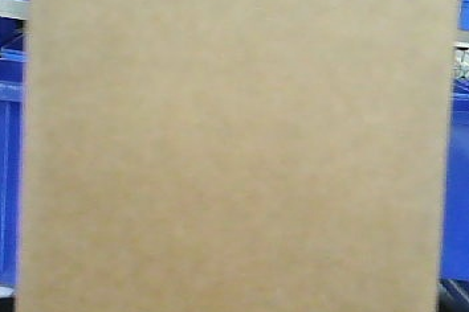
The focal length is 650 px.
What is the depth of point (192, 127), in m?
0.074
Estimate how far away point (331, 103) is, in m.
0.074
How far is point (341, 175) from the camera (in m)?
0.076
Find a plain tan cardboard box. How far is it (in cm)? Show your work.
Pixel: (243, 27)
Edges: (25, 170), (441, 184)
Span in the image = √((441 − 25)² + (184 − 170)²) = 416 px
Real span ≈ 5.0 cm
Distance = focal length × real span ÷ span in the image = 650 × 5.0 ÷ 416 = 7.8 cm
